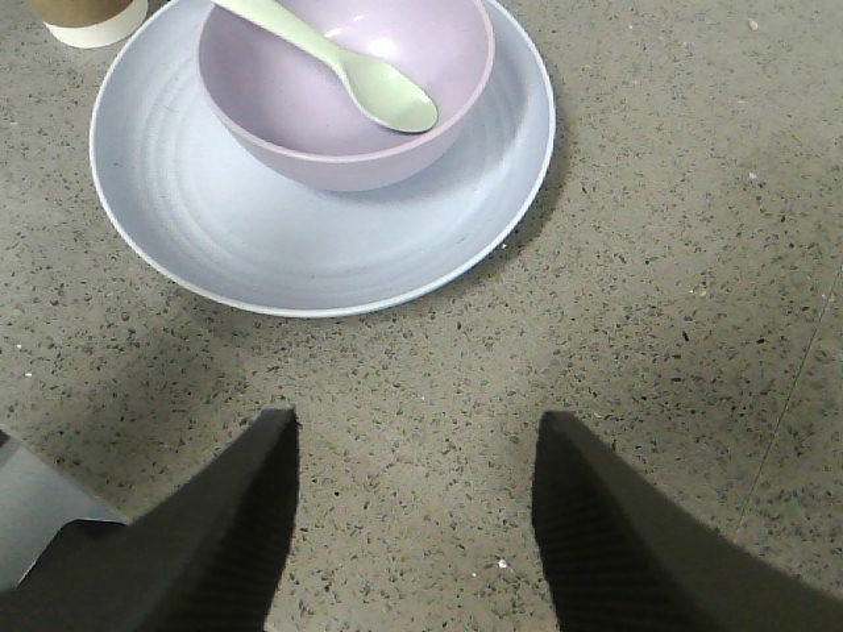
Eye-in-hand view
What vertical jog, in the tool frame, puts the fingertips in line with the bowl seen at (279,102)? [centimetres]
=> 4.4 up
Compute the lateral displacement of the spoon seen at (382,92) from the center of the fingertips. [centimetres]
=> 1.7 to the left
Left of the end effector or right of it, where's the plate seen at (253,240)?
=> left
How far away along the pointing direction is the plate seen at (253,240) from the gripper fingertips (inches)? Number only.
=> 7.5
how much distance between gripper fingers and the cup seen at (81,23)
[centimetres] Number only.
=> 36.2
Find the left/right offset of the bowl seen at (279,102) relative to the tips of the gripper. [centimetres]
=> 6.8 to the left
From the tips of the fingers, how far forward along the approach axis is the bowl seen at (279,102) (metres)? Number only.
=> 0.243
